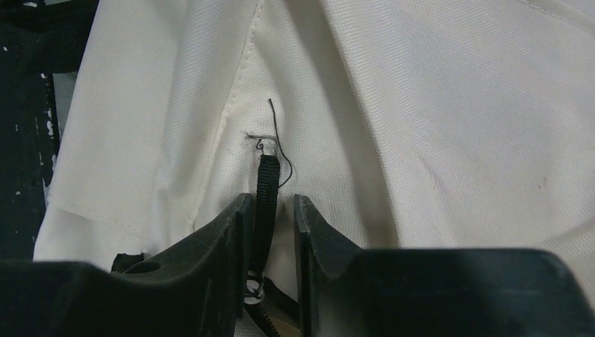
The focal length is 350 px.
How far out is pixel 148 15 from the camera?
13.9cm

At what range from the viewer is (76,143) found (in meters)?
0.162

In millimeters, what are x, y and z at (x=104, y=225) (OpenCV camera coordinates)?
(-97, 29, 174)

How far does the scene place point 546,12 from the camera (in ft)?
0.459

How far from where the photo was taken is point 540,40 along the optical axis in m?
0.139

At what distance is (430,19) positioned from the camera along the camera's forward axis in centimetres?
12.7

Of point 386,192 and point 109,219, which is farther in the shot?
point 109,219

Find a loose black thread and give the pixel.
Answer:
(284, 155)

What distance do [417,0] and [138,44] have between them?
11.1 cm

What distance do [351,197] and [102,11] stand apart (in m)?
0.130

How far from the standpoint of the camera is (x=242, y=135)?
0.141 m

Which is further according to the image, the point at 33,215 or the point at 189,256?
the point at 33,215

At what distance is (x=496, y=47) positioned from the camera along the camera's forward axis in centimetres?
13.5

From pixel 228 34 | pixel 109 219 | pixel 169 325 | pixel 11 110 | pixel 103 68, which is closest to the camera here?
pixel 169 325

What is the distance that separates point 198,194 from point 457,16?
124 mm

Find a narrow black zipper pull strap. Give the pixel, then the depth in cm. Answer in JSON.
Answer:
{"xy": [265, 188], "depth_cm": 14.0}

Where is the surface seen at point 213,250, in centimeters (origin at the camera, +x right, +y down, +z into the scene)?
(-1.9, 1.9, 8.1)

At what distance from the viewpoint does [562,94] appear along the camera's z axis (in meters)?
0.140

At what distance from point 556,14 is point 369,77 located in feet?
0.284
